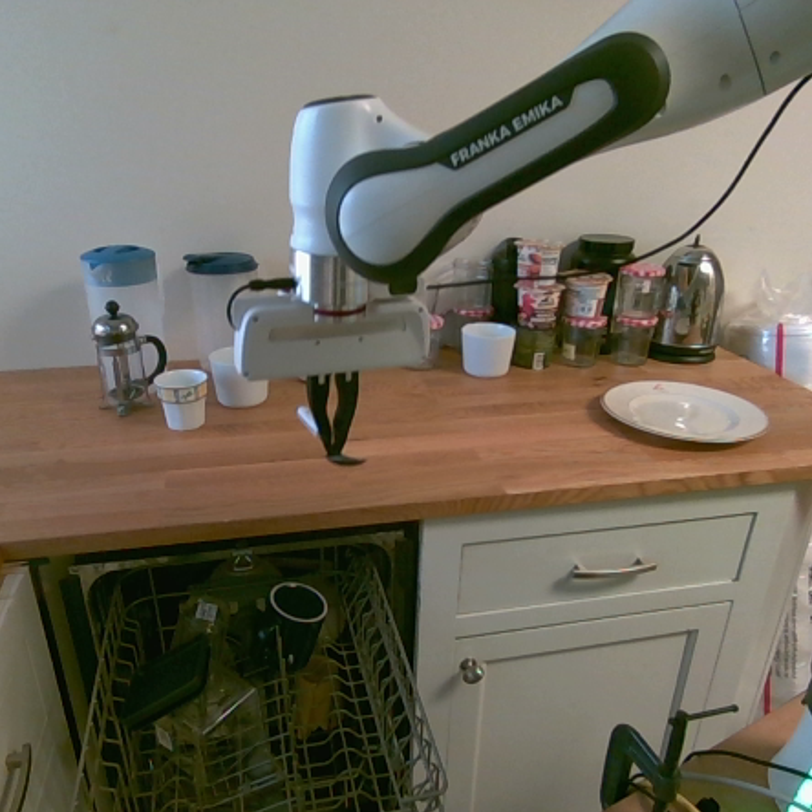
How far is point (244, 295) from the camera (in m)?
0.71
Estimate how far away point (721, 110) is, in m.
0.52
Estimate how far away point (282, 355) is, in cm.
73.7
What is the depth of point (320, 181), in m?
0.65
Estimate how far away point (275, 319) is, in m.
0.72
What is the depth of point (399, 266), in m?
0.58
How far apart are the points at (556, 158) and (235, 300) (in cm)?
33.0
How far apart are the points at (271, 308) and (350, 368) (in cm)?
11.3
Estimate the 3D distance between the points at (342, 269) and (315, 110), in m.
0.14
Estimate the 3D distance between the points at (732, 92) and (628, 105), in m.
0.08
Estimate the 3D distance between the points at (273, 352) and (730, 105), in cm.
43.3
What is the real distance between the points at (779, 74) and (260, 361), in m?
0.48
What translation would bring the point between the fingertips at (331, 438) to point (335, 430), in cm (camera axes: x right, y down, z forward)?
0.4, -0.8, -0.7
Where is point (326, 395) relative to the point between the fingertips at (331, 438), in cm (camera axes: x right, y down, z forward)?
-0.5, -4.5, -4.0
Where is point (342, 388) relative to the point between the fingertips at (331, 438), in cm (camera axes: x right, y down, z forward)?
1.3, -5.3, -3.7
